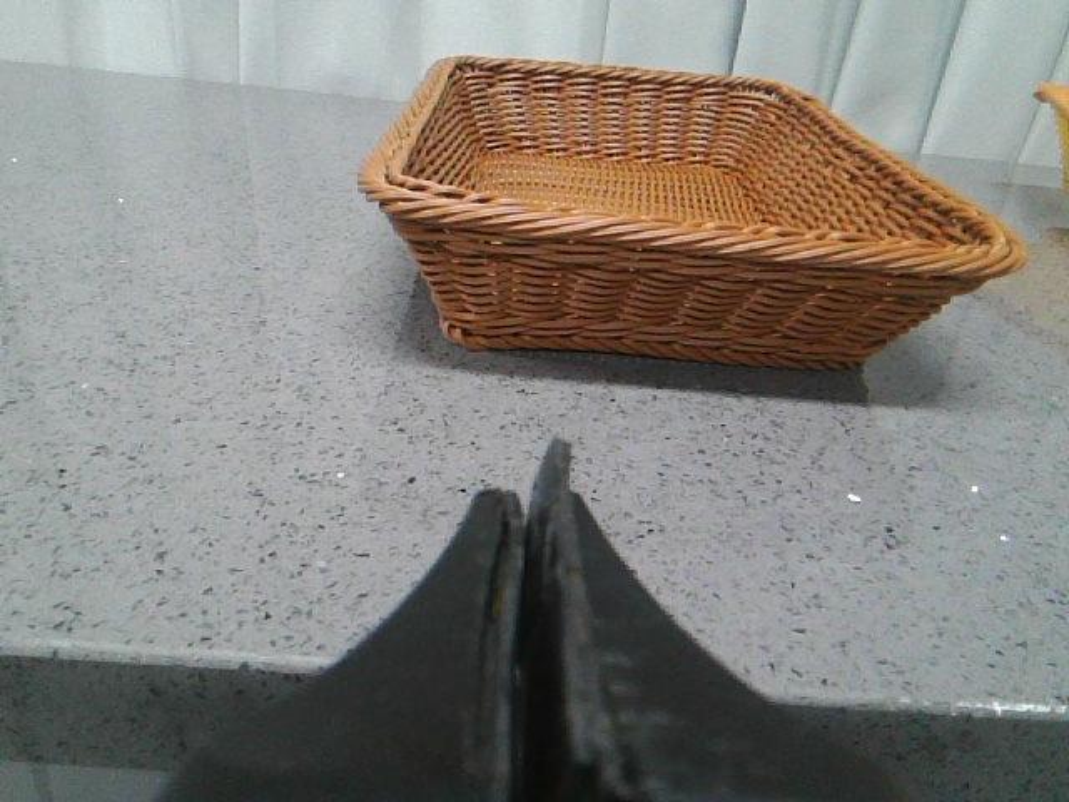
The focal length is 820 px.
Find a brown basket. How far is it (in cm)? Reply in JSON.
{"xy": [637, 254], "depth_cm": 27.8}
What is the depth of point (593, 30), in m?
0.714
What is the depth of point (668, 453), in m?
0.272
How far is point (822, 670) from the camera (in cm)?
19.6
